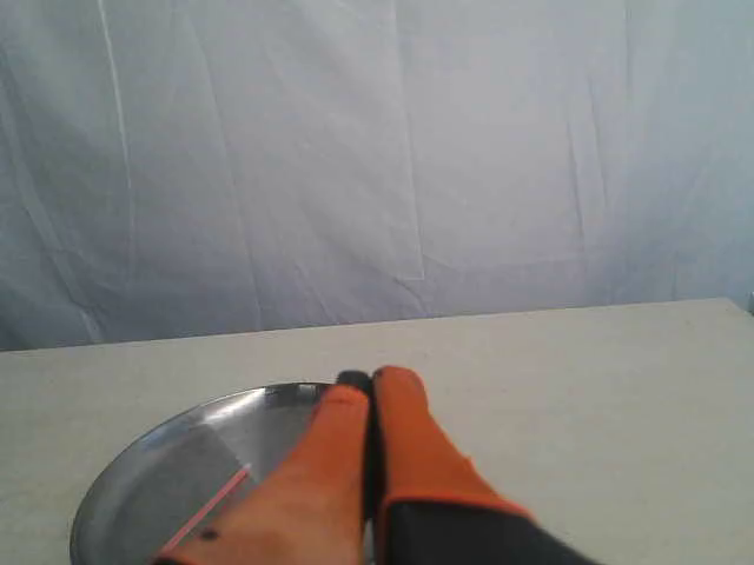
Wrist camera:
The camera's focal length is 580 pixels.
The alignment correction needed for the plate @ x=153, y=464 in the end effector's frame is 7.2 inches left and 10.3 inches down.
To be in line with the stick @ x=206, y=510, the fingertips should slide 4.8 inches left.
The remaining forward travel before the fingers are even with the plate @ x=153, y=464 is 11.9 inches.
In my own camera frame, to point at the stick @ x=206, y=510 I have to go down.
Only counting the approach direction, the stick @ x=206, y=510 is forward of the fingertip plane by 9.6 inches.
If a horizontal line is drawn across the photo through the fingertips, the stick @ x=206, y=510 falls below it.
